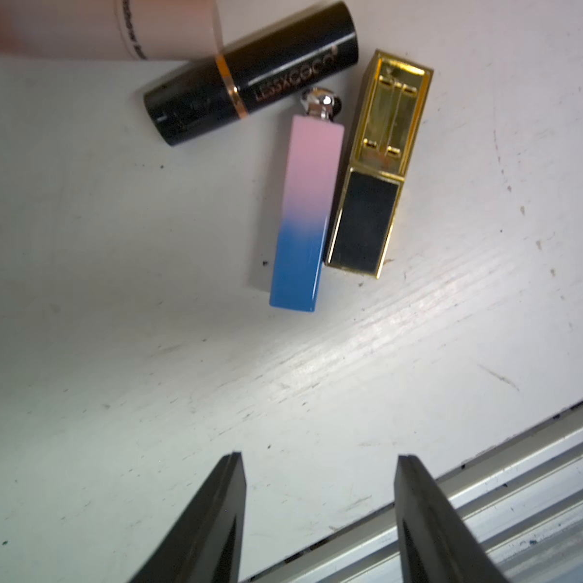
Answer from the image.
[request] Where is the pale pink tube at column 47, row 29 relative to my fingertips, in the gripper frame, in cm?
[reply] Move the gripper 9.6 centimeters to the left, 11.1 centimeters up and 7.3 centimeters forward.
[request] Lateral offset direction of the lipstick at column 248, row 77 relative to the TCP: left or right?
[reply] Left, no doubt.
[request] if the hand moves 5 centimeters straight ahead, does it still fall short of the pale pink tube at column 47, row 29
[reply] yes
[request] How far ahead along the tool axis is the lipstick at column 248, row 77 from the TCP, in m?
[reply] 0.072 meters or so.
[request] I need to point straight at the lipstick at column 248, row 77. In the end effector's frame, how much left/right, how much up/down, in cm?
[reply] To line the gripper up with the lipstick at column 248, row 77 in its own frame, it should move 3.0 centimeters to the left and 9.8 centimeters up.
